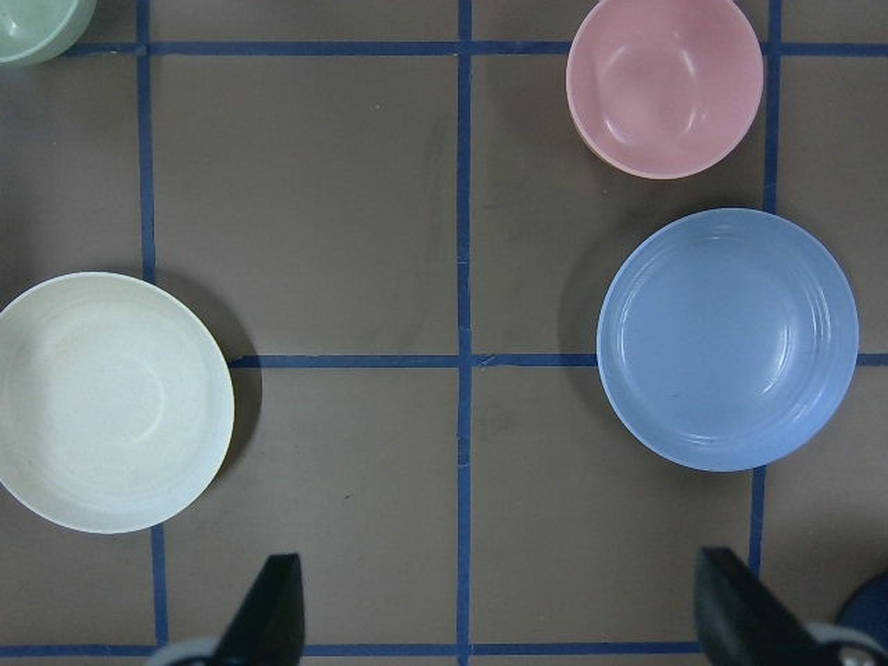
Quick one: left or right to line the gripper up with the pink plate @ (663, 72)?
right
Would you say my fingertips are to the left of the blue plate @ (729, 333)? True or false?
true
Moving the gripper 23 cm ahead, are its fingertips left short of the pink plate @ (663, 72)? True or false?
true
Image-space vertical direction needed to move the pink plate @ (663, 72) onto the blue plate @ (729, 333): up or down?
down
